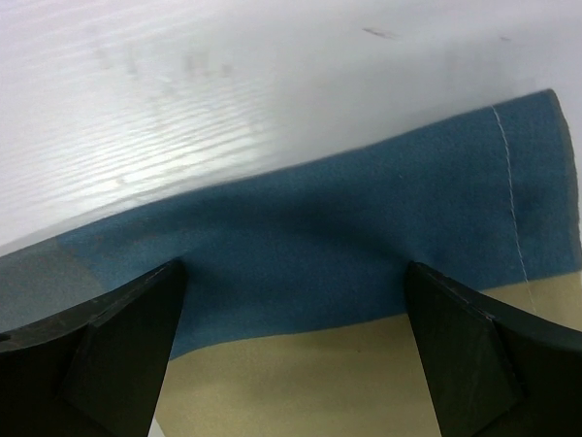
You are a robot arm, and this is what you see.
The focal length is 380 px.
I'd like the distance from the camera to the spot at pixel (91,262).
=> About 14.4 centimetres.
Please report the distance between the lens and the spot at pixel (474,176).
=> About 13.3 centimetres.
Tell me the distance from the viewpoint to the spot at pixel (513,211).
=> About 13.7 centimetres.
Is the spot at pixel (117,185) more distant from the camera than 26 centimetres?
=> Nope.
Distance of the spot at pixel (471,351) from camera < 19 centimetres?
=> Yep.
